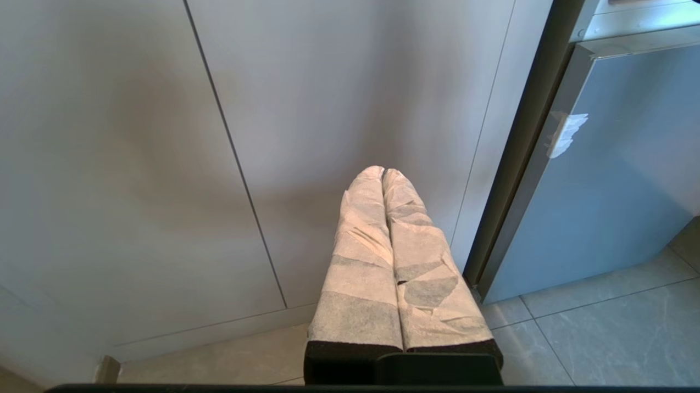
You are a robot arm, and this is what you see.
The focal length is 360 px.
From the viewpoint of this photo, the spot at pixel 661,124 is 692 millimetres away.
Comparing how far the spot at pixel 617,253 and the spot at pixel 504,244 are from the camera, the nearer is the spot at pixel 504,244.
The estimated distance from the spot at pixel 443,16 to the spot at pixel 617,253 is 956 millimetres.
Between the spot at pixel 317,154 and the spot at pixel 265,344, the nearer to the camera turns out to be the spot at pixel 317,154.
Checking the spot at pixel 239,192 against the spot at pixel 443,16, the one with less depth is the spot at pixel 443,16.
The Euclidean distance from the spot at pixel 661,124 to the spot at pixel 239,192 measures 805 millimetres.
